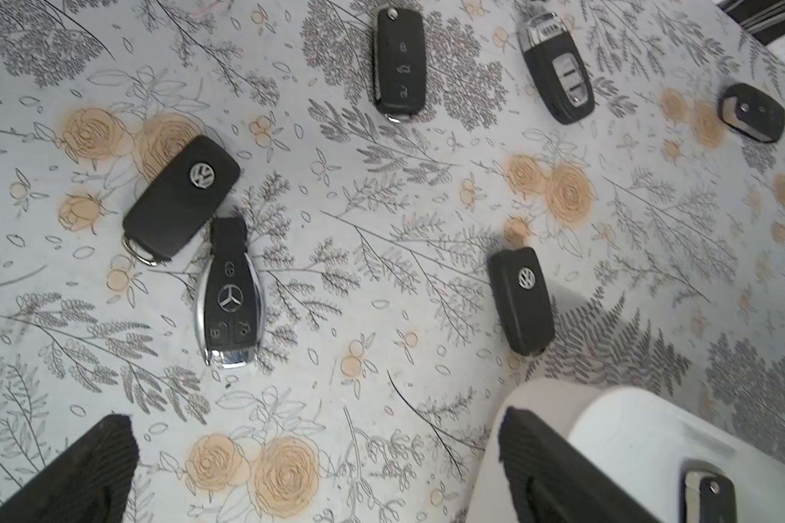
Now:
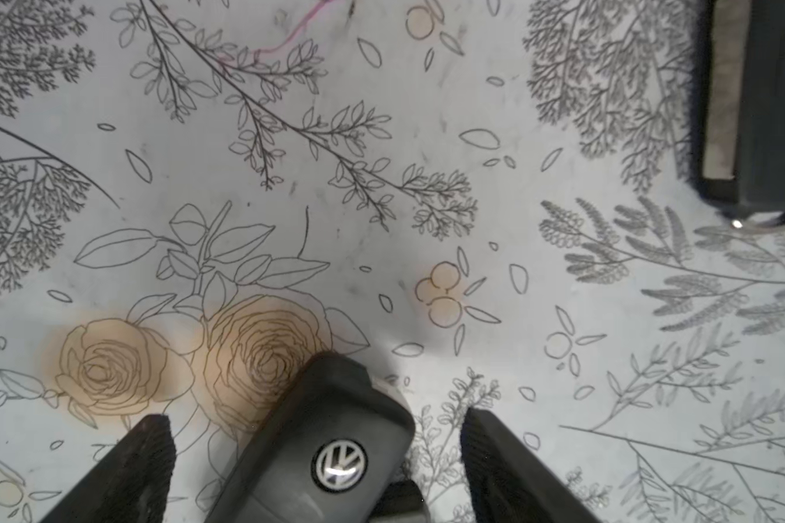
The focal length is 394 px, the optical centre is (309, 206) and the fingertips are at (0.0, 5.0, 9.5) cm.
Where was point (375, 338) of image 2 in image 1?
[228, 145]
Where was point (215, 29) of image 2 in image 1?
[171, 1]
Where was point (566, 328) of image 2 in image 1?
[321, 160]
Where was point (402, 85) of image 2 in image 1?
[248, 39]
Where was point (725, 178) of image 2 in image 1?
[380, 97]
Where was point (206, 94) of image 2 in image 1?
[163, 23]
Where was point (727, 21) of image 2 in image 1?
[375, 38]
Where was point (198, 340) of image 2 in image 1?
[140, 128]
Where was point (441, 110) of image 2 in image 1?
[264, 52]
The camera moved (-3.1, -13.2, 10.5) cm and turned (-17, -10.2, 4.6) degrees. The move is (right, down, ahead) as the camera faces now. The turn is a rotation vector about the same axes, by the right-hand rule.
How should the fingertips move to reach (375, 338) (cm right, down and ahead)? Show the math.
In image 1: (228, 145)
Lens distortion: small
Corrected for the turn = (228, 145) rotated by (17, 10.2, -4.6) degrees = (286, 23)
Parallax in y = 23 - 338 = -315 px
Pixels from centre = 23 - 206 = -183 px
Depth = (focal length · move down - pixels from centre · move ahead) / parallax = (394 · (-13.2) - (-183) · 10.5) / (-315) = (-5200.8 - (-1921.5)) / (-315) = -3279.3 / (-315) = 10.4 cm
Right of the camera ≈ 1.7 cm
Down from the camera ≈ 3.3 cm
From the fingertips = (right, down, depth) - fingertips = (1.7, 3.3, 10.4) - (0.0, 5.0, 9.5) = (1.7, -1.7, 0.9) cm
If I closed now, would that point be between the fingertips? no
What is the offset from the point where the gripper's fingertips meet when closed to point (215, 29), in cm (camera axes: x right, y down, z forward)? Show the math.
In image 1: (171, 1)
Lens distortion: small, but non-square pixels can throw off triangulation
Depth by eye ≈ 9.4 cm
Right of the camera ≈ -2.3 cm
Down from the camera ≈ -4.0 cm
From the fingertips = (right, down, depth) - fingertips = (-2.3, -4.0, 9.4) - (0.0, 5.0, 9.5) = (-2.3, -9.0, -0.1) cm
If I closed now, would that point be between the fingertips? no
